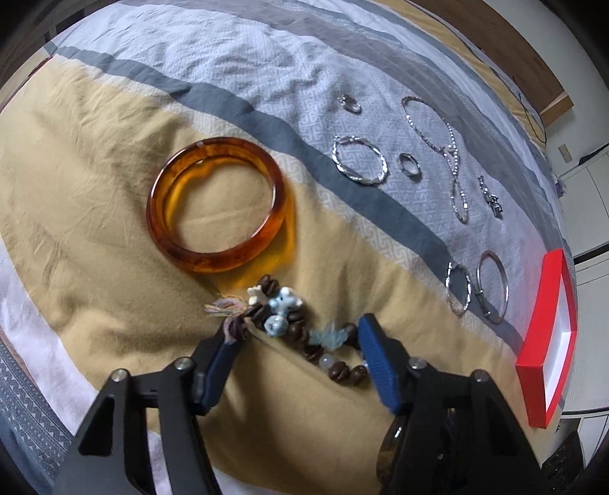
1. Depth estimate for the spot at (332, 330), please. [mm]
106 mm
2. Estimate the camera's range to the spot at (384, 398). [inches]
2.7 in
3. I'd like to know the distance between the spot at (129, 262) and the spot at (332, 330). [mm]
103 mm
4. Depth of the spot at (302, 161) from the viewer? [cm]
13.0 cm
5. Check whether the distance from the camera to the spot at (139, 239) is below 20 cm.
yes
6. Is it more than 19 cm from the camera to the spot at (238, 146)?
no
